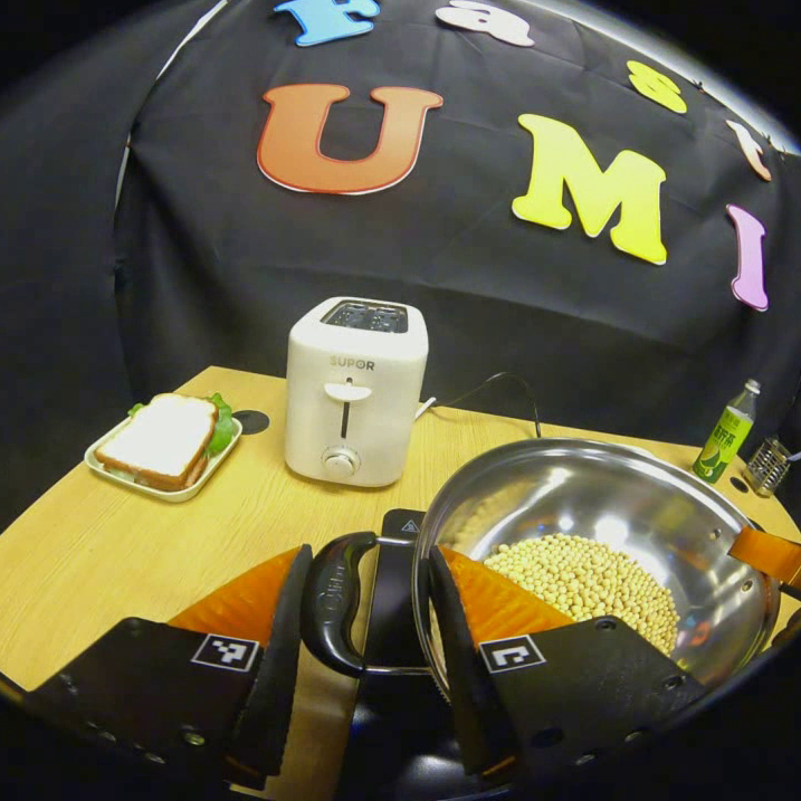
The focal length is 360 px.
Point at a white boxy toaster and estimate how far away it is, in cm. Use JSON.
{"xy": [361, 335], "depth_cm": 27.7}
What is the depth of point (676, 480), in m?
0.21
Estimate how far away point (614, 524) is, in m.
0.22
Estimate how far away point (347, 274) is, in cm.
53.7
